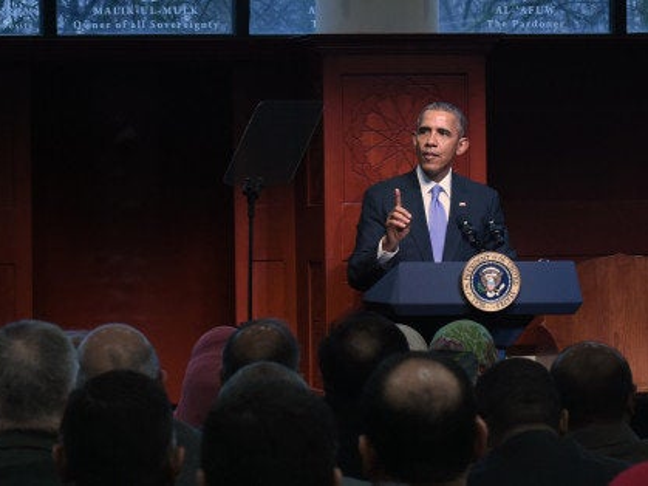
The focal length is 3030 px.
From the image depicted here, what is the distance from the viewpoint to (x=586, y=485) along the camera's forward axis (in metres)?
5.71

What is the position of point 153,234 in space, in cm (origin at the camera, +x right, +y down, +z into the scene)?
(-99, -5, 1764)

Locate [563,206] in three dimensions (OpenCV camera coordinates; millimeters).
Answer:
(1409, -214, 17810)

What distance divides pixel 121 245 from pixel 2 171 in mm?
913

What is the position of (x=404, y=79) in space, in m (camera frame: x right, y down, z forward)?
(0.40, -0.81, 14.97)

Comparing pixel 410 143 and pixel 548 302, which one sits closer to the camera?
pixel 548 302

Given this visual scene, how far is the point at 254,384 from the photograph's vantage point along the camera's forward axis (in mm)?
4512

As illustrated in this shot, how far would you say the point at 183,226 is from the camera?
17665 mm

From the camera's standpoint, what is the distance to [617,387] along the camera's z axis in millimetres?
6767

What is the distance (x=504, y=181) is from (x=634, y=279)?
8.82ft

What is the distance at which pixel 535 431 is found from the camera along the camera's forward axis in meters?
5.93

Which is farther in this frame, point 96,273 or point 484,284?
point 96,273

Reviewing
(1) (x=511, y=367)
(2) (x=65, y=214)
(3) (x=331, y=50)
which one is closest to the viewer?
(1) (x=511, y=367)

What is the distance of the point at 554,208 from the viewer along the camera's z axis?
17.8 m

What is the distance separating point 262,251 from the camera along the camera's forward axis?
17179 millimetres

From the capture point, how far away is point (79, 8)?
57.2ft

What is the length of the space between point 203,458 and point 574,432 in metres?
2.48

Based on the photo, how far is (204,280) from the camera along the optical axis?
1765cm

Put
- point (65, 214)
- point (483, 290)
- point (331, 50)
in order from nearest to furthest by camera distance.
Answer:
1. point (483, 290)
2. point (331, 50)
3. point (65, 214)

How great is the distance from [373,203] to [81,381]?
623 centimetres

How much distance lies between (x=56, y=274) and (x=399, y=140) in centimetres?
328

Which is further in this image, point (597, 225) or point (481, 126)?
point (597, 225)

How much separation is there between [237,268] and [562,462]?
37.6 feet
